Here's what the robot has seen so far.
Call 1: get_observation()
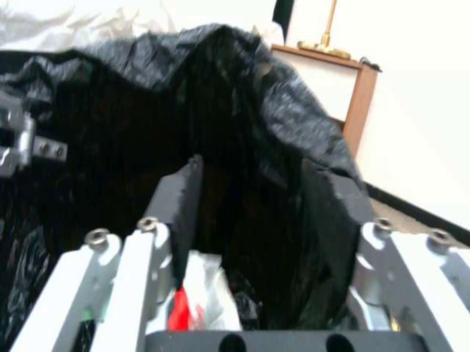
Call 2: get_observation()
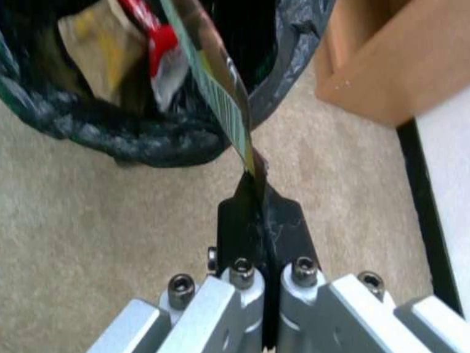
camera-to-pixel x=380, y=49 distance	23.1 inches
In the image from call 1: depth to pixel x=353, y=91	34.6 inches
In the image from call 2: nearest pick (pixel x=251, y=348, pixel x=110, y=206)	Pixel x=251, y=348
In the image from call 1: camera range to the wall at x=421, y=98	40.1 inches
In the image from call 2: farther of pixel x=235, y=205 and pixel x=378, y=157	Pixel x=378, y=157
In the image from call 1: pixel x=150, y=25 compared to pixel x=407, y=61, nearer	Pixel x=150, y=25
